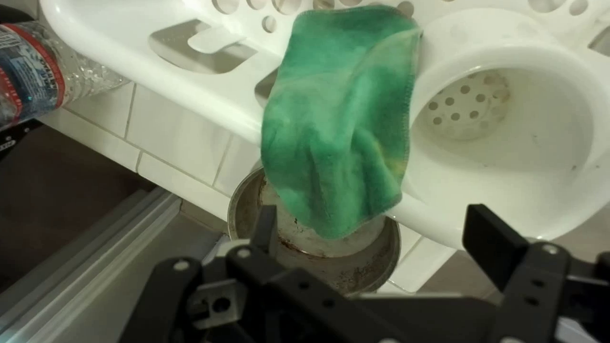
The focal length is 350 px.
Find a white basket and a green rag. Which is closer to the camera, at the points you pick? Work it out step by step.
White basket: pixel (142, 71), depth ~ 21.2 cm
Green rag: pixel (333, 124), depth ~ 18.9 cm
Depths: 18.9 < 21.2
Closer to the camera: green rag
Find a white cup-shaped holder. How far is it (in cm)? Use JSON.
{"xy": [505, 105], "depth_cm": 27.2}
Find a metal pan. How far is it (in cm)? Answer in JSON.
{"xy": [343, 267], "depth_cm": 36.9}
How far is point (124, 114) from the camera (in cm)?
37.2
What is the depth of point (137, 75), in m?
0.214
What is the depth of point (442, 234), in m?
0.217
